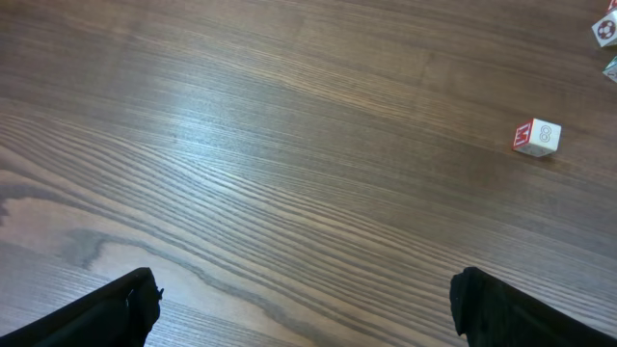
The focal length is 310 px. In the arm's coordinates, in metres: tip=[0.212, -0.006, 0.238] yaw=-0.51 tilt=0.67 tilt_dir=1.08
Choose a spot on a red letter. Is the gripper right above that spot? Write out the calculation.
Red letter: at (537, 137)
Where the gripper would land: (310, 254)
Offset right in the image ≈ 0.243 m
Offset up in the image ≈ 0.125 m
Image right, in the arm's axes = (cos(yaw), sin(yaw)) = (cos(-0.51), sin(-0.51)) = (0.873, -0.488)
Image up, in the arm's axes = (-sin(yaw), cos(yaw)) = (0.488, 0.873)
Move = offset right * image right + offset up * image up = 0.243 * (0.873, -0.488) + 0.125 * (0.488, 0.873) = (0.273, -0.009) m
New position = tip + move = (0.212, -0.006) + (0.273, -0.009) = (0.485, -0.015) m
Distance to move = sqrt(0.273^2 + (-0.009)^2) = 0.273 m
Lined up (within 0.02 m)? 0.273 >= 0.02, so no
